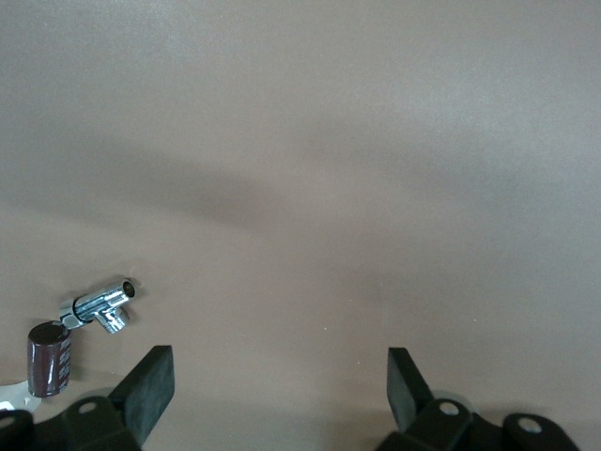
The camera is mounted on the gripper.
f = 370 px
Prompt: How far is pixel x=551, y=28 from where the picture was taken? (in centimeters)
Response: 23.9 centimeters

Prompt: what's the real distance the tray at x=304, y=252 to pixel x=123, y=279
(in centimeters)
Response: I don't see the tray anywhere in the frame.

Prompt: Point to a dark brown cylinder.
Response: x=49, y=357

